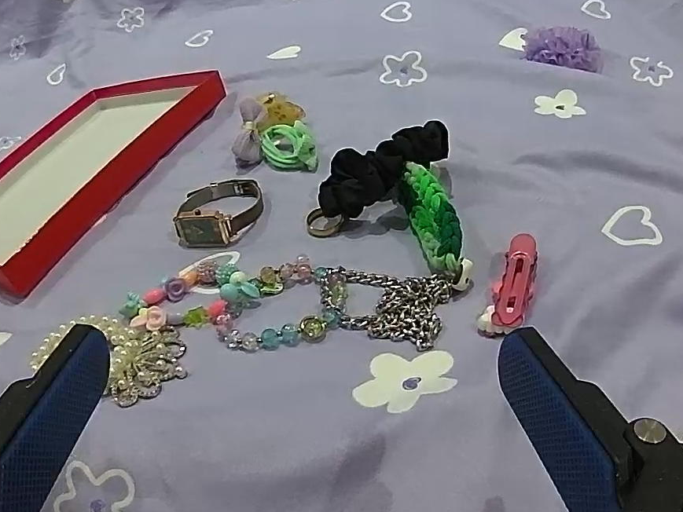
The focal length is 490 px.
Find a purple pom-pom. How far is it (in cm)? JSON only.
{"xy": [563, 47], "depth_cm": 36.5}
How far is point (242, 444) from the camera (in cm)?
17.0
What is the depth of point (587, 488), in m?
0.063
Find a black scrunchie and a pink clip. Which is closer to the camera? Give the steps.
Black scrunchie: pixel (358, 181), depth: about 27.9 cm
Pink clip: pixel (515, 291), depth: about 20.8 cm
Compare the depths: 20.8 < 27.9
Closer to the camera: pink clip
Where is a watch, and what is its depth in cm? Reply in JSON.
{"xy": [200, 228], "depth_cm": 30.1}
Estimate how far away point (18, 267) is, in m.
0.287
